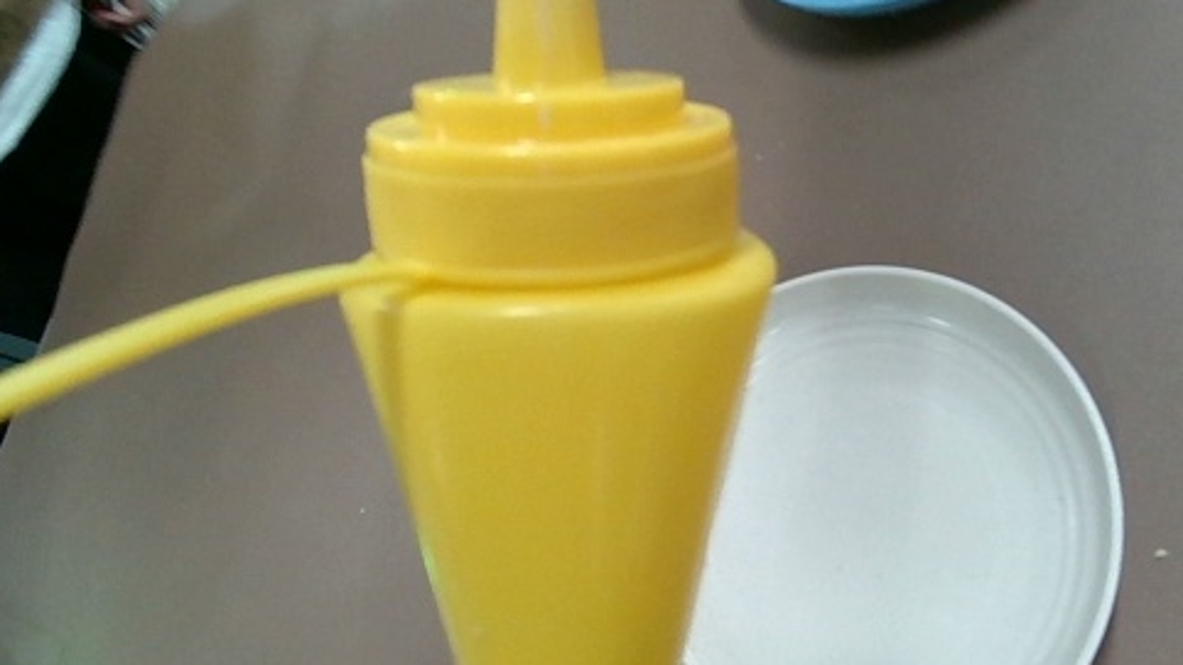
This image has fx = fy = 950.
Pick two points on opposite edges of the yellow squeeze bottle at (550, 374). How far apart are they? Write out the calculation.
Actual size ≈ 4.1 cm
Edges: (384, 424), (763, 311)
Apparent size = sqrt((763 - 384)^2 + (424 - 311)^2) = 395 px
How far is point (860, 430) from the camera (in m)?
0.359
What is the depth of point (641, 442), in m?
0.095
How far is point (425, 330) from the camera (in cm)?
8.8
